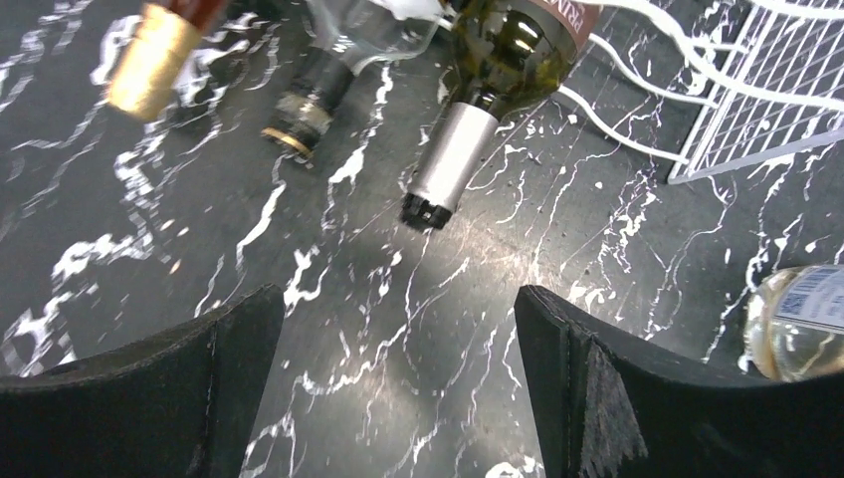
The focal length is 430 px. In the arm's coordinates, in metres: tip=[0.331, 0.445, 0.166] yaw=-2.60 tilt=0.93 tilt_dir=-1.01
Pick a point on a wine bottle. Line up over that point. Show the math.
Wine bottle: pixel (177, 20)
Going straight down, the gripper lands at: (411, 281)
Gap right in the picture: about -0.131 m
Gap up in the picture: about 0.149 m
Picture right, in the arm's axes = (cos(yaw), sin(yaw)) = (cos(-2.60), sin(-2.60)) = (-0.857, -0.516)
Picture up, in the arm's axes = (-sin(yaw), cos(yaw)) = (0.516, -0.857)
Move = gap right * picture right + gap up * picture up = -0.131 * (-0.857, -0.516) + 0.149 * (0.516, -0.857) = (0.189, -0.060) m
New position = tip + move = (0.331, 0.445) + (0.189, -0.060) = (0.520, 0.385) m
Length of the move = sqrt(0.189^2 + (-0.060)^2) = 0.198 m
Already lined up (within 0.02 m)? 0.198 >= 0.02, so no
